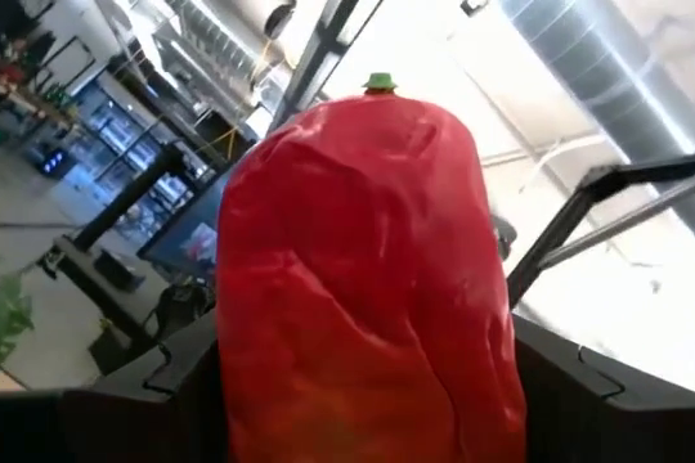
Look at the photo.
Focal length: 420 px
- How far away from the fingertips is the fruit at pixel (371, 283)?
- 4 centimeters
